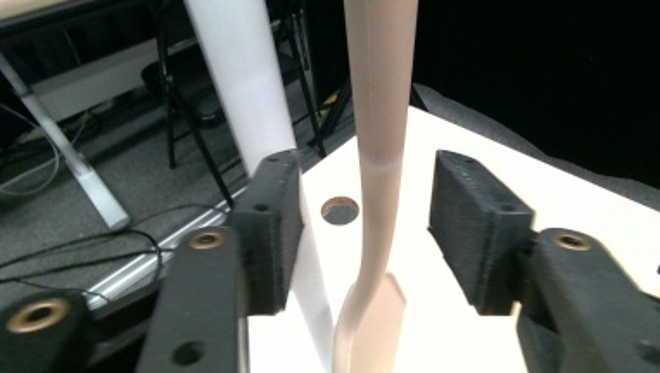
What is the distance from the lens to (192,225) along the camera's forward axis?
1.32m

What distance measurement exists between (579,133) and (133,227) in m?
1.55

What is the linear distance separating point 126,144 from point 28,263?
2.006 ft

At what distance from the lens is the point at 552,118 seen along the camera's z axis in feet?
4.08

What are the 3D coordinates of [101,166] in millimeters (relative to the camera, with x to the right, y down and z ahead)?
(-952, -83, 1583)

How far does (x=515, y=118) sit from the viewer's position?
1.35 m

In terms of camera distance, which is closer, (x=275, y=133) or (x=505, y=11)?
(x=275, y=133)

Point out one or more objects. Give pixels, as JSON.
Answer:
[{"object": "spatula", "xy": [377, 147]}]

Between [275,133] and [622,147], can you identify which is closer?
[275,133]

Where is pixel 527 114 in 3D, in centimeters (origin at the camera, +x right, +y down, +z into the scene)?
(70.4, -25.5, 130.4)

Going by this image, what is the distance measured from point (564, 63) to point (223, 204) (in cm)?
121.6

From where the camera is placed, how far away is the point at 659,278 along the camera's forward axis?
0.39 metres

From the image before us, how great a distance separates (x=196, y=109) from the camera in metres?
1.09

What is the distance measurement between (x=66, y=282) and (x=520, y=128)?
5.342 feet

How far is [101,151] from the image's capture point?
165.6cm

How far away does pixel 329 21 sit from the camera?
1.34m

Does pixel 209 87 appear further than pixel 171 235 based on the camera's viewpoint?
No

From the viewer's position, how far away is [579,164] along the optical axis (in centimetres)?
126.5
